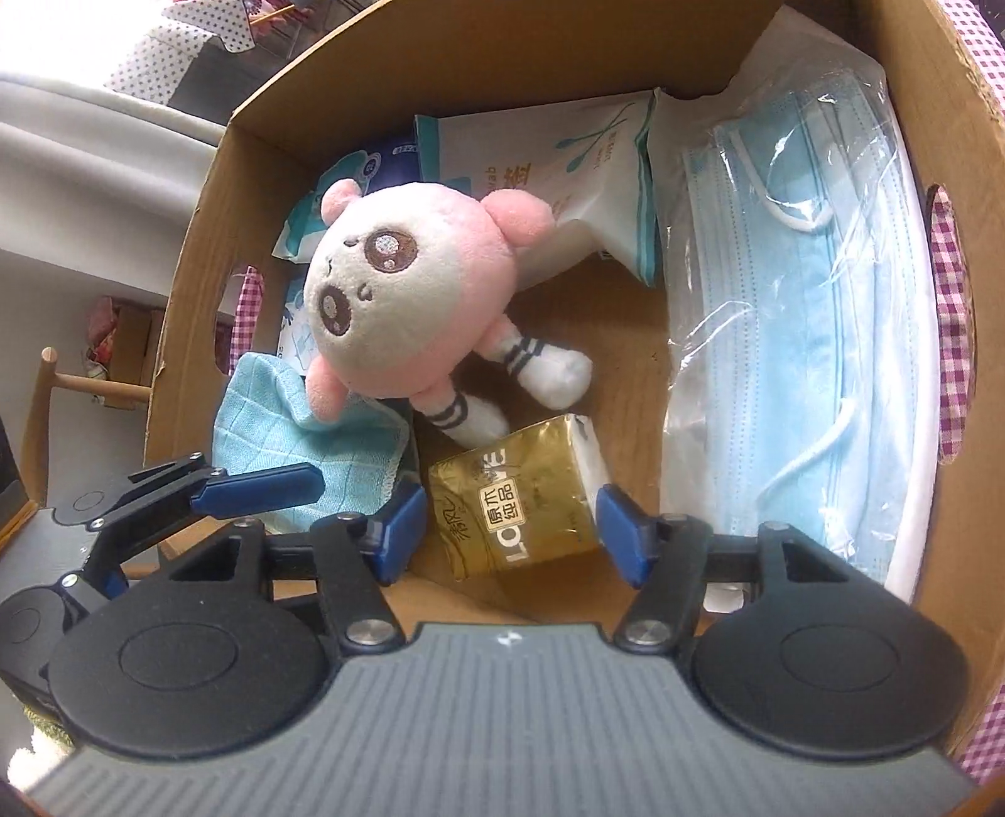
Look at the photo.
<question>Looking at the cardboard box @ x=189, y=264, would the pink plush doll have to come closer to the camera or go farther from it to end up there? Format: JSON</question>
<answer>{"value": "farther"}</answer>
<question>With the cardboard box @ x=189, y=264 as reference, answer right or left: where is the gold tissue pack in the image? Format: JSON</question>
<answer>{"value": "right"}</answer>
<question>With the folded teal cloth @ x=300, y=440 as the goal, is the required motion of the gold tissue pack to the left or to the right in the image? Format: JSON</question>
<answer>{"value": "left"}</answer>
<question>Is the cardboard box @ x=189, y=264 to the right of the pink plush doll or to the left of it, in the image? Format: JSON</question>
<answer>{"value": "left"}</answer>
